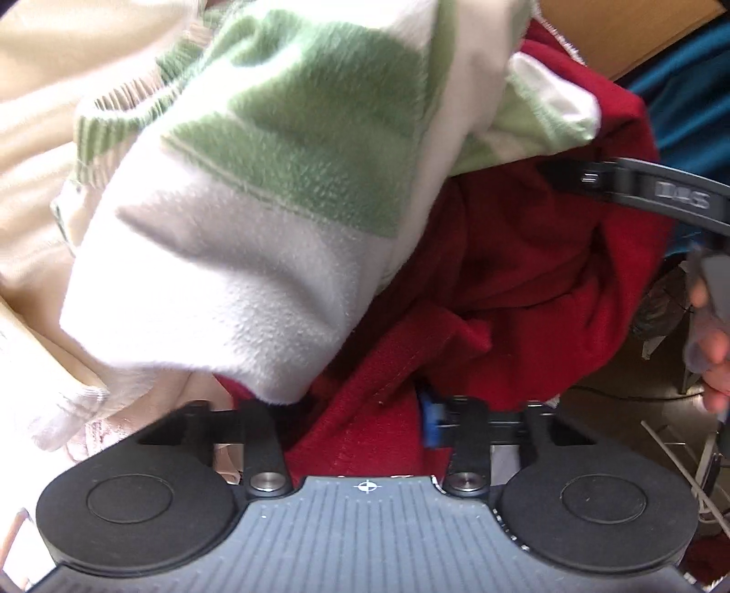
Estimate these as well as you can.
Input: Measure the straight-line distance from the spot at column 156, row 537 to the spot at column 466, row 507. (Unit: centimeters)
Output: approx. 5.6 cm
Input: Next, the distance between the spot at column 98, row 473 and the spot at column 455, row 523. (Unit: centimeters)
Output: approx. 7.3 cm
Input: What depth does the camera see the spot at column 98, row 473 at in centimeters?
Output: approx. 4.9 cm
